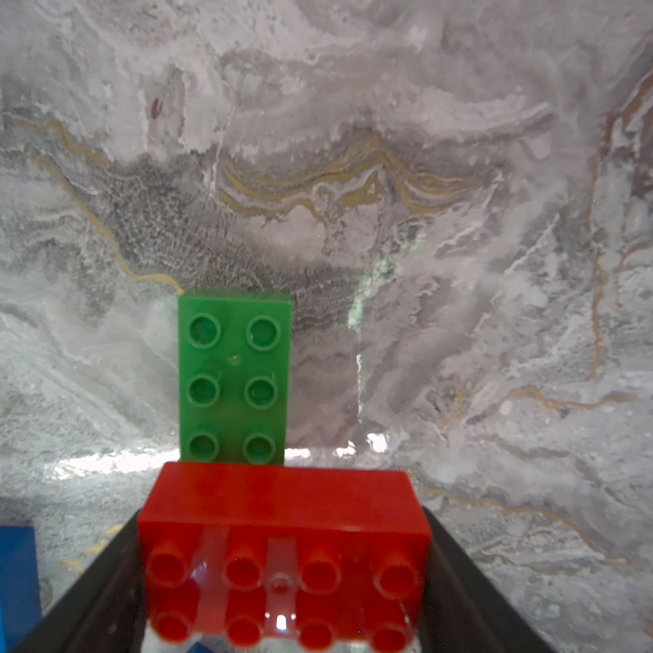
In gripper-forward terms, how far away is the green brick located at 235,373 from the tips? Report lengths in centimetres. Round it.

2

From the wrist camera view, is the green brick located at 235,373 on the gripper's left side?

yes

